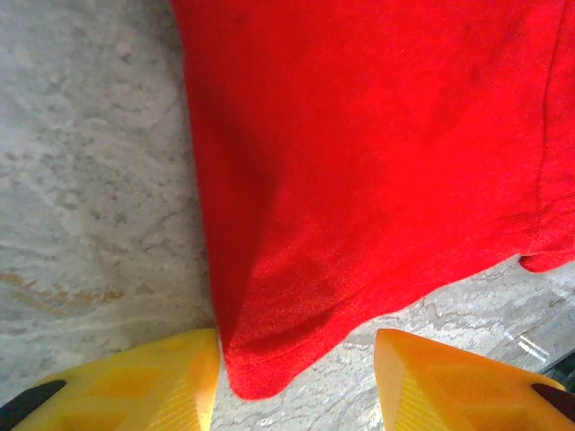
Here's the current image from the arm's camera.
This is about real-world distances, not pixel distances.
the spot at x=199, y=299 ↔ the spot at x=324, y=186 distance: 4.1 cm
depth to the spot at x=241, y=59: 6.3 cm
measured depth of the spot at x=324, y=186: 8.4 cm
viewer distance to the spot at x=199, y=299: 8.7 cm
